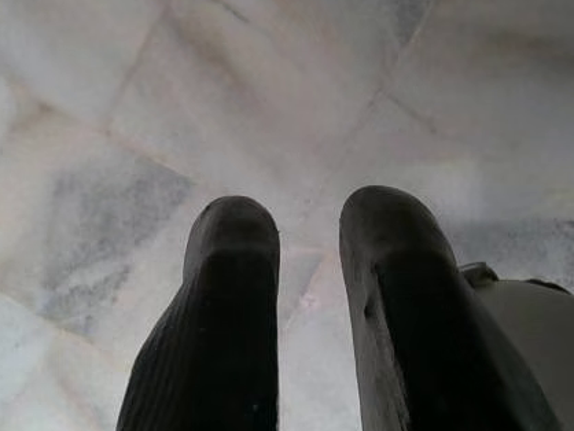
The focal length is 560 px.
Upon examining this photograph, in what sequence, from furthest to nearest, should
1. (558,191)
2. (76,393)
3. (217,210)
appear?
(76,393) → (558,191) → (217,210)

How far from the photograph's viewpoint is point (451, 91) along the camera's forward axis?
0.614m

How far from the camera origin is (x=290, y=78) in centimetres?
63.9

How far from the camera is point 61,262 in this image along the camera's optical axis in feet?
2.298

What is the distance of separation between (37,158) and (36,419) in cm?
33.8

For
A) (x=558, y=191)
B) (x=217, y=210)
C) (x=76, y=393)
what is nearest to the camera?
(x=217, y=210)

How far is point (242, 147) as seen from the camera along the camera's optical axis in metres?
0.653

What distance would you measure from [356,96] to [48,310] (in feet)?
1.531

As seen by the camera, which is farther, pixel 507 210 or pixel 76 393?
pixel 76 393

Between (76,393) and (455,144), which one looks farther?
(76,393)

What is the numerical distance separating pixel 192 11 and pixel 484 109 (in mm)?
352

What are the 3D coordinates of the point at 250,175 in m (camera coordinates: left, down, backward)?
(0.043, -0.048, -0.655)

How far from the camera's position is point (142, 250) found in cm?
68.2

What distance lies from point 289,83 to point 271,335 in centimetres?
59.1

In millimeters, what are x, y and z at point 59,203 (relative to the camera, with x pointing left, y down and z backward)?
(286, -15, -694)

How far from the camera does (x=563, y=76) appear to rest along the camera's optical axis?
59.7 centimetres

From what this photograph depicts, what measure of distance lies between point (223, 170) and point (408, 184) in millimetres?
214

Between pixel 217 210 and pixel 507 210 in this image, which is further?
pixel 507 210

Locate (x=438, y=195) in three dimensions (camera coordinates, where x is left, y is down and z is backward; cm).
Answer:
(-16.8, -2.3, -62.8)

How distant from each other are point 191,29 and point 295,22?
0.125 metres

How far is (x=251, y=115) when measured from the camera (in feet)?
2.128

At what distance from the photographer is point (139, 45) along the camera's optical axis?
0.663m

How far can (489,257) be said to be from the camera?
0.626 m
